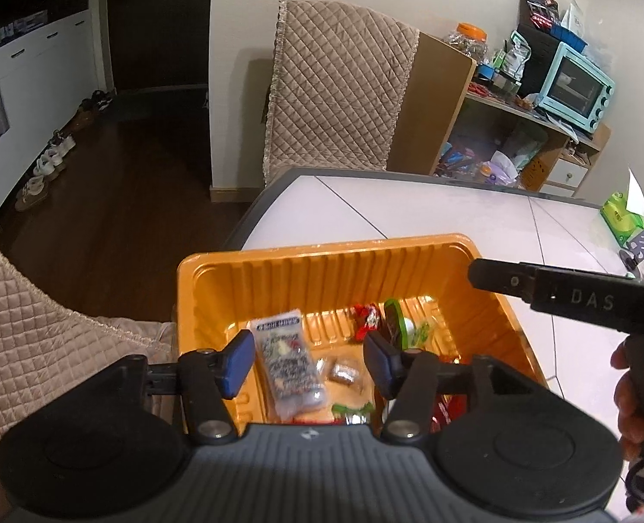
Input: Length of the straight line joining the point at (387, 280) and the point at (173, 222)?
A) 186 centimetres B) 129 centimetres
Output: B
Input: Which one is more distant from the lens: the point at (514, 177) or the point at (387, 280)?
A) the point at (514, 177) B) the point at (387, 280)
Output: A
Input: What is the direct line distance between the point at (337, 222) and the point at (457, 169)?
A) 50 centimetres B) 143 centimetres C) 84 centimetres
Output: C
